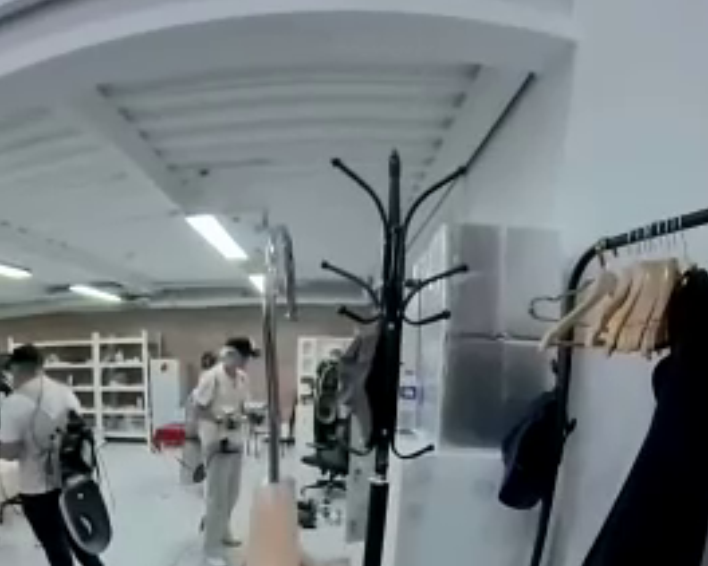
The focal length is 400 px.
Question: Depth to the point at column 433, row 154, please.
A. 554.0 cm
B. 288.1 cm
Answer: B

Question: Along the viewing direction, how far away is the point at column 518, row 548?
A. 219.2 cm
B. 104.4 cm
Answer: B

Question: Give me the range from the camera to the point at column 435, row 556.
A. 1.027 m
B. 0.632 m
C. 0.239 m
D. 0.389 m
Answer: A

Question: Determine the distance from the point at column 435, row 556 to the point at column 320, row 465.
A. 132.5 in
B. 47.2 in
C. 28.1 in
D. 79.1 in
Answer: A

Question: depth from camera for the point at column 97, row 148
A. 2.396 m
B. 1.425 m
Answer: A

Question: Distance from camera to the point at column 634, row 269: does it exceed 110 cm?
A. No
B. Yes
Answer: A

